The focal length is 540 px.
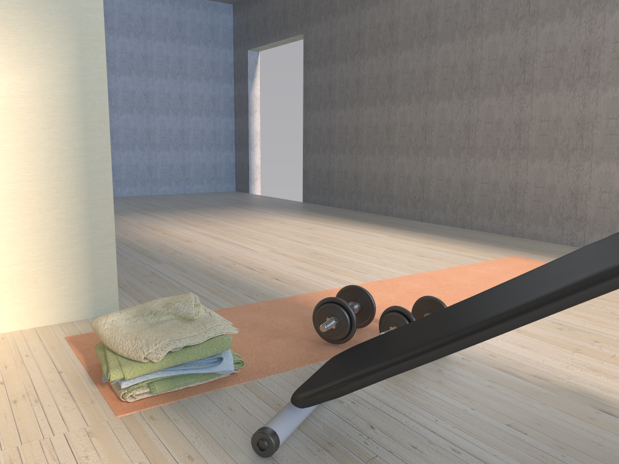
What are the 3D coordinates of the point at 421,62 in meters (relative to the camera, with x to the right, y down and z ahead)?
(1.04, -1.58, 4.99)

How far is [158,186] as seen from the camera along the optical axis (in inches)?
302

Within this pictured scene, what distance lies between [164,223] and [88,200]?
2.80 m

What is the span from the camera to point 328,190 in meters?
6.36

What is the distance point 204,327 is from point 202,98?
6719 millimetres

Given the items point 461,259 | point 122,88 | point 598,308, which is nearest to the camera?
point 598,308

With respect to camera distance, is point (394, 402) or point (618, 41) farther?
point (618, 41)

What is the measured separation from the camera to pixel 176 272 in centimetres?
305

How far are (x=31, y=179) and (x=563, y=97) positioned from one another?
139 inches

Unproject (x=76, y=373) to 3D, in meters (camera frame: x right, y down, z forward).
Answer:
(-0.74, 0.45, 1.70)

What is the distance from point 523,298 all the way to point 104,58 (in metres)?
1.83

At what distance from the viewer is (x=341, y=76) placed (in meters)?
5.97

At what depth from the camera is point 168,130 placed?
7.65 metres

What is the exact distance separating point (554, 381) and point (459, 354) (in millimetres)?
320

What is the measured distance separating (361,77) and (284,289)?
11.9 feet

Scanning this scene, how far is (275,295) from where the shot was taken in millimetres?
2610

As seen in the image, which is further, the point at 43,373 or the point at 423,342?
the point at 43,373

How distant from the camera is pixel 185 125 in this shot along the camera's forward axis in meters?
7.78

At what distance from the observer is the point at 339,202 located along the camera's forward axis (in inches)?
244

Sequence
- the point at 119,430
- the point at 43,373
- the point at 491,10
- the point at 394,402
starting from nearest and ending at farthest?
the point at 119,430, the point at 394,402, the point at 43,373, the point at 491,10

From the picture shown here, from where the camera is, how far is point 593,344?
199 centimetres

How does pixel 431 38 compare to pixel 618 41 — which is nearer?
pixel 618 41

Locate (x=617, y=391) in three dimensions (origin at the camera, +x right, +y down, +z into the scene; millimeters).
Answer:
(923, 479, 1607)
